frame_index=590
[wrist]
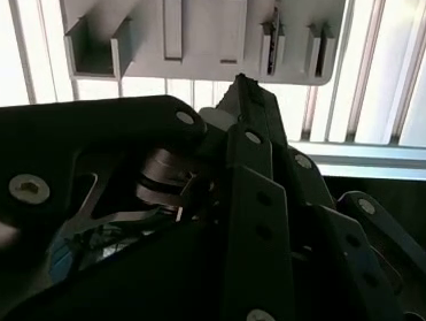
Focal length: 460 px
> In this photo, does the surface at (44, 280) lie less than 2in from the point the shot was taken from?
nope
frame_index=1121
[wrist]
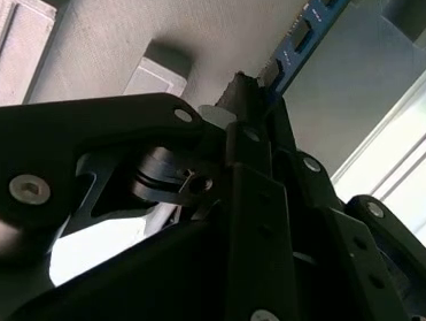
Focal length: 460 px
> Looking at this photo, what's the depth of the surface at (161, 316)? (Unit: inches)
2.7in
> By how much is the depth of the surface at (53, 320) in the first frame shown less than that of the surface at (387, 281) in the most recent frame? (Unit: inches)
0.9in
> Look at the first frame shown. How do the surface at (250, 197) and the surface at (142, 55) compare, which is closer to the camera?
the surface at (250, 197)
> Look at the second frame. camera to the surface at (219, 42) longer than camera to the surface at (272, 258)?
yep
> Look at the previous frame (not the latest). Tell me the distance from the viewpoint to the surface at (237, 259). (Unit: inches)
3.1in
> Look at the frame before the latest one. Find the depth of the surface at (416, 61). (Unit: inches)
14.1in
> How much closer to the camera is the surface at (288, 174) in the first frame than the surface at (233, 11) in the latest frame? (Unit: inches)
1.3in
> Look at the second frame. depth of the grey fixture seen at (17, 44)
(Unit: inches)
5.9in
